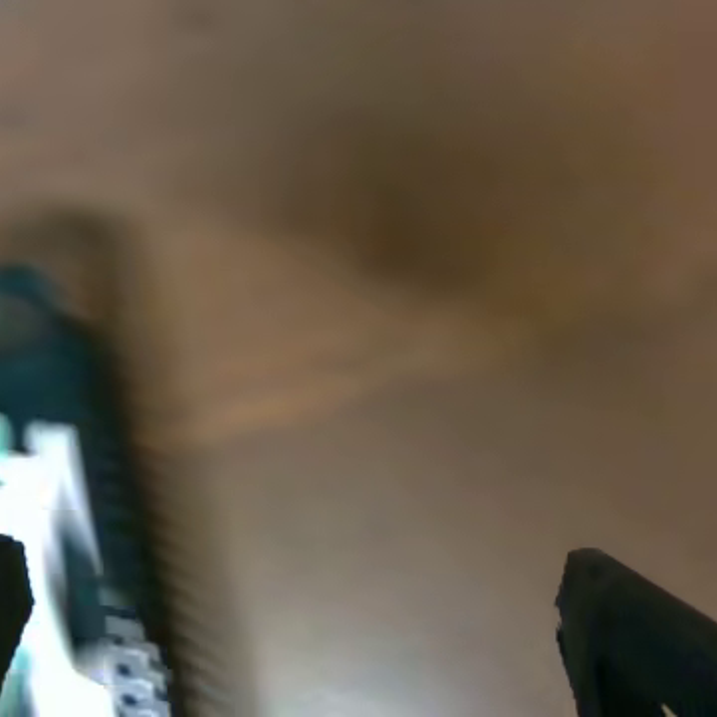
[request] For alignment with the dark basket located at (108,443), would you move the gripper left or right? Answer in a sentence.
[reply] Horizontally, the dark basket located at (108,443) is offset from the gripper to the left.
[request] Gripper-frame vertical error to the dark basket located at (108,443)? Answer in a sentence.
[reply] The gripper's vertical error to the dark basket located at (108,443), expressed in its own frame, is 4.3 inches down.
